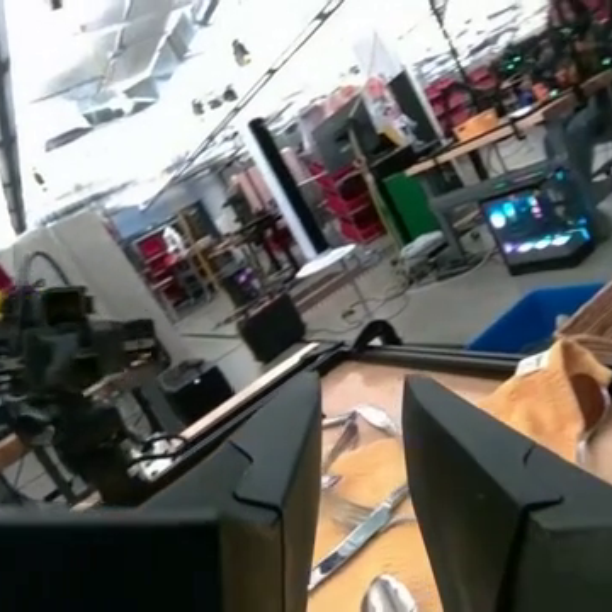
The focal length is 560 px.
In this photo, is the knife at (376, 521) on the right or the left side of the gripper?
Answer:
Right
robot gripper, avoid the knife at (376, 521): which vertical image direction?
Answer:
Up
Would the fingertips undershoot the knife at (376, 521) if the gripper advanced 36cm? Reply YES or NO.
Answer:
NO
